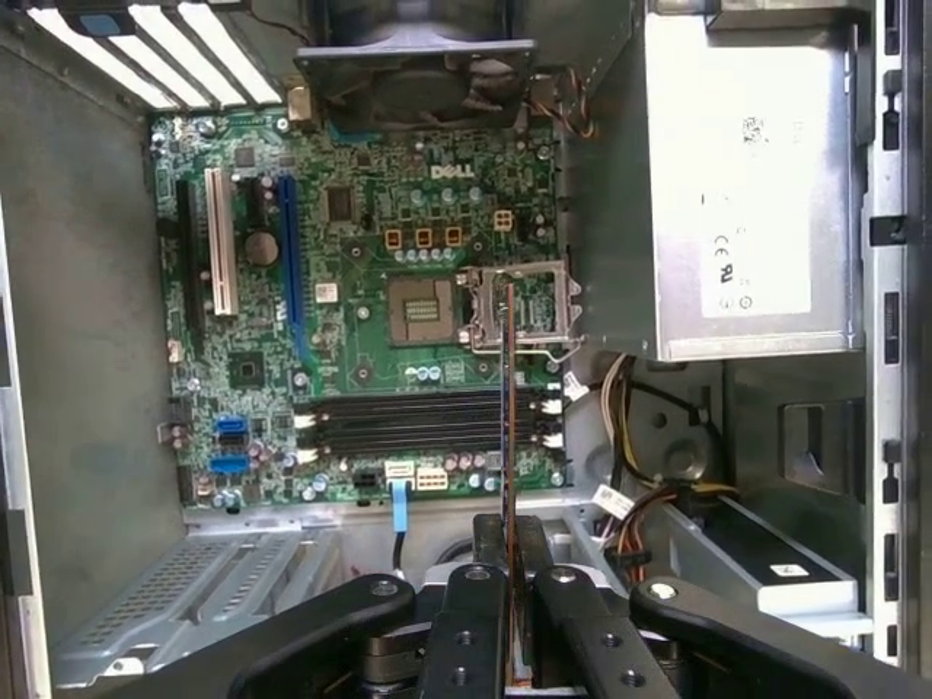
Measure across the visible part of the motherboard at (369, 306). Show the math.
Physical size ≈ 24.7 cm
Edges: (166, 312), (571, 301)
Apparent size = √((571 - 166)² + (312 - 301)²) = 405 px
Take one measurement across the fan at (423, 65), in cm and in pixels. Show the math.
Physical size ≈ 8.9 cm
Edges: (300, 69), (529, 62)
Apparent size = √((529 - 300)² + (69 - 62)²) = 229 px
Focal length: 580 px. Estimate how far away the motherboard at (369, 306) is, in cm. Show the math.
Distance = focal length · physical size / apparent size = 580 · 24.7 / 405 = 35.4 cm
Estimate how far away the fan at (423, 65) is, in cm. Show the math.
Distance = focal length · physical size / apparent size = 580 · 8.9 / 229 = 22.5 cm
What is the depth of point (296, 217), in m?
0.348
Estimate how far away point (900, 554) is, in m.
0.219
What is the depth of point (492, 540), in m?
0.143
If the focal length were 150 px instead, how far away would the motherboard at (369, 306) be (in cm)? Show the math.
Distance = focal length · physical size / apparent size = 150 · 24.7 / 405 = 9.1 cm
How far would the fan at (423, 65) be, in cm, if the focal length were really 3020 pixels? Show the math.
Distance = focal length · physical size / apparent size = 3020 · 8.9 / 229 = 117.4 cm
